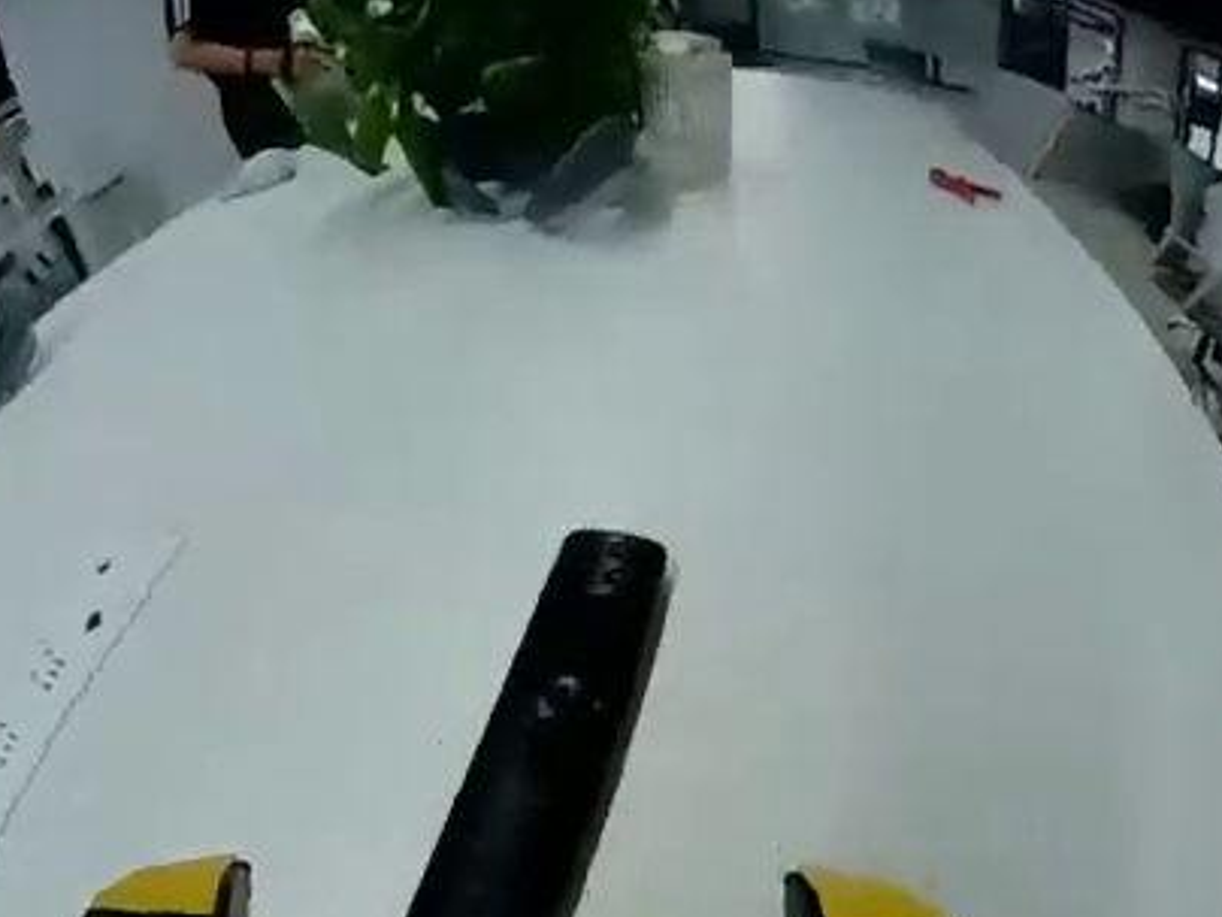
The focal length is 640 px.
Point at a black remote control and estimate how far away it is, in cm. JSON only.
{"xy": [536, 806], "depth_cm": 16.8}
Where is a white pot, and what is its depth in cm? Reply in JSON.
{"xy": [688, 95], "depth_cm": 43.9}
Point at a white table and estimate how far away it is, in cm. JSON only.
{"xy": [945, 564], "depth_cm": 21.7}
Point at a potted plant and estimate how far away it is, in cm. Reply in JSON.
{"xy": [491, 34], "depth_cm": 38.3}
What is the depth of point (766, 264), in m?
0.40
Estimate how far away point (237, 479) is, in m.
0.31
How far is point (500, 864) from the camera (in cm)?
15.7
